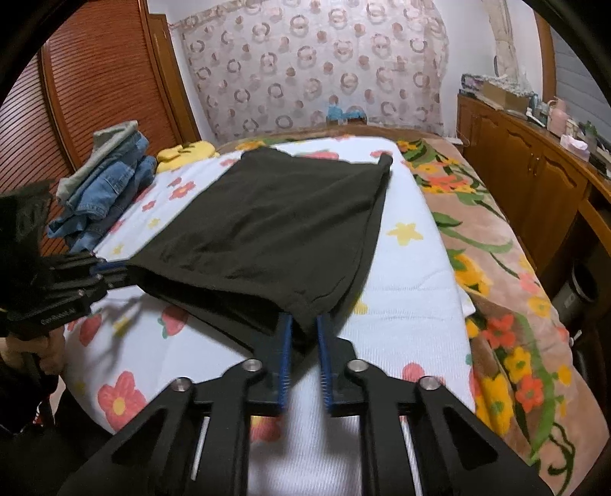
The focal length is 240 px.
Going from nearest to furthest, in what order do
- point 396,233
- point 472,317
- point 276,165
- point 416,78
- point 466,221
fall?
point 396,233
point 276,165
point 472,317
point 466,221
point 416,78

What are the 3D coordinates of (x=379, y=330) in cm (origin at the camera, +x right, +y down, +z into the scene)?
(4.9, 4.5, 14.1)

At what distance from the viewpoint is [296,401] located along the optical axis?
11.9cm

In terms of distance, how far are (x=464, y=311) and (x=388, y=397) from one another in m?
0.40

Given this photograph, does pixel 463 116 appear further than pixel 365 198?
Yes

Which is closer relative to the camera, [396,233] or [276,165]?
[396,233]

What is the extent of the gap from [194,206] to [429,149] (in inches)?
44.71

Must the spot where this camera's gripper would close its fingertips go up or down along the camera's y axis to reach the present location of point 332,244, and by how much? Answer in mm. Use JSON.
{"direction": "up", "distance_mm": 49}

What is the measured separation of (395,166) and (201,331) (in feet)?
0.97

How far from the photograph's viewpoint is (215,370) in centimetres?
13.9

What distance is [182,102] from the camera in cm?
163.7

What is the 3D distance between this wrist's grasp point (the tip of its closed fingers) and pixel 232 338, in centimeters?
5.7

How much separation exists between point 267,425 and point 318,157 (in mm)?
348

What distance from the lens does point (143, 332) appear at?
0.549 ft

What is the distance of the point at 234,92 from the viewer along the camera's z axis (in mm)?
1678

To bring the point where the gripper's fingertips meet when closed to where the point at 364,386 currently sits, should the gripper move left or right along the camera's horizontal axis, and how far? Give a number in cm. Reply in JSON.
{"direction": "right", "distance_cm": 1.9}

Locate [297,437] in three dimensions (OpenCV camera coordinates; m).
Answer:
(-0.003, 0.099, 0.104)

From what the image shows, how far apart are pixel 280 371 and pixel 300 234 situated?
0.13 meters

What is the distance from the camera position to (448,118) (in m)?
1.49

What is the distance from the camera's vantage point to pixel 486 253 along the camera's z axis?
461 millimetres

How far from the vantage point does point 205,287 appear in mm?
151

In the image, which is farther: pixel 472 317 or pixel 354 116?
pixel 354 116

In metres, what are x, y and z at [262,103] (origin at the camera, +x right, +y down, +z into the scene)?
(-0.368, -1.402, 1.753)

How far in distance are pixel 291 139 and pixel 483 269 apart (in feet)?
3.85

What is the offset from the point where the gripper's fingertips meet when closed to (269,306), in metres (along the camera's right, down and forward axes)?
(-0.021, -0.008, 0.012)

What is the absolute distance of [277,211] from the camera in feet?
0.72

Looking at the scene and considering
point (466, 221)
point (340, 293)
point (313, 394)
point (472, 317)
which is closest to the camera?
point (313, 394)
